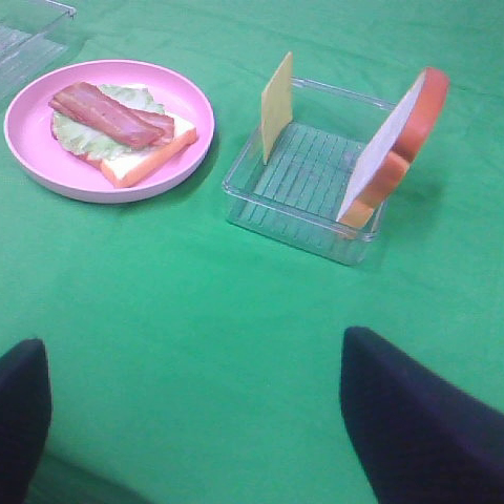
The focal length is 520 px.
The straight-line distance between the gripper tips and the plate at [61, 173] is 16.0 inches.
